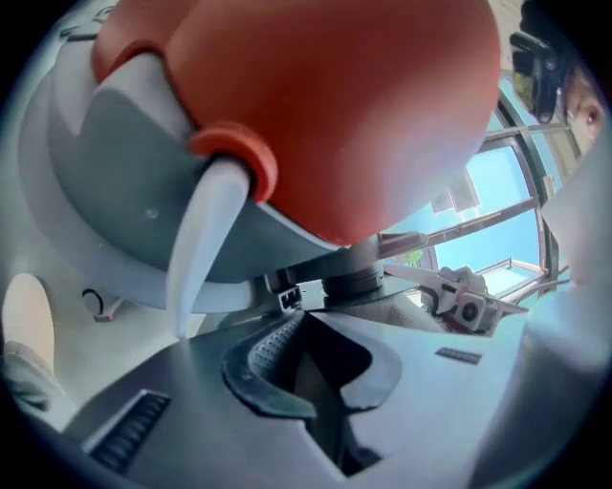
Where along the depth axis is the surface at (435, 228), counting from the camera?
The camera is 1008 mm from the surface at (435, 228).
